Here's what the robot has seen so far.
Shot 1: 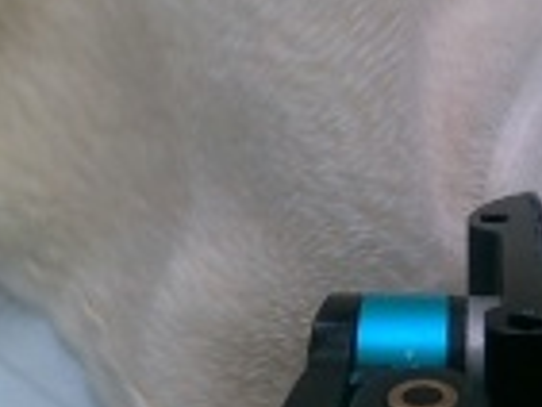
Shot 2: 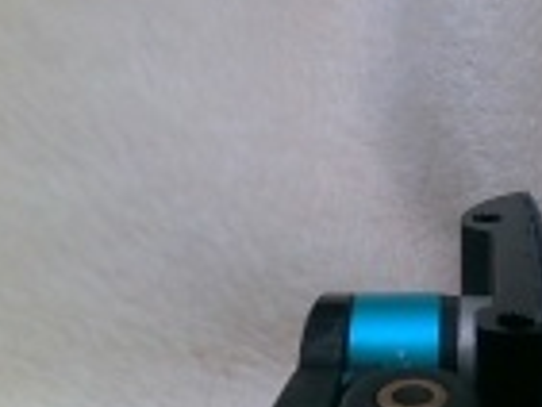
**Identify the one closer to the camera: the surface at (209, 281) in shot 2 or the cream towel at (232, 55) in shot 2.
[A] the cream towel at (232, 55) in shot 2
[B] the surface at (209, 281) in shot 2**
B

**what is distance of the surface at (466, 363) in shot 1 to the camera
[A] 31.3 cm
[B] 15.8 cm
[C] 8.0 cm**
C

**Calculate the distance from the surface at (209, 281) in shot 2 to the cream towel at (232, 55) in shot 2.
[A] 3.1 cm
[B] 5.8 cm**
B

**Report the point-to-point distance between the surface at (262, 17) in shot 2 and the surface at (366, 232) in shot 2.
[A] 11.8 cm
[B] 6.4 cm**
B

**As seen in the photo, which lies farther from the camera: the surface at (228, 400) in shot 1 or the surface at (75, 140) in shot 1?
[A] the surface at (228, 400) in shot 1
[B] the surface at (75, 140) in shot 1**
B

